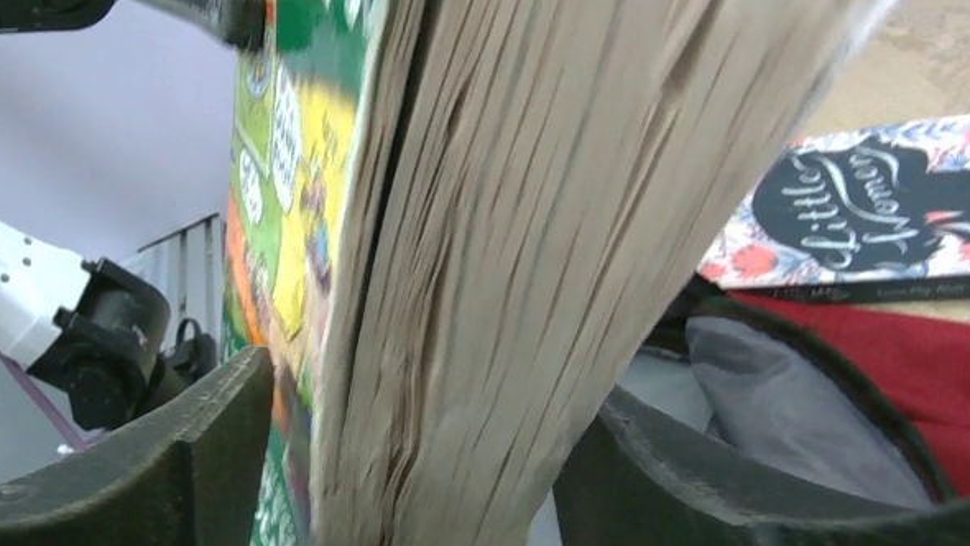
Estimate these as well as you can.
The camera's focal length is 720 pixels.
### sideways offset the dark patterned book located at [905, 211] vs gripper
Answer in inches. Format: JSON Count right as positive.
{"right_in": 11.9}

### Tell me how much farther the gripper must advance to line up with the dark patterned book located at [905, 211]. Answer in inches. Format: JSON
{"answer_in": 8.8}

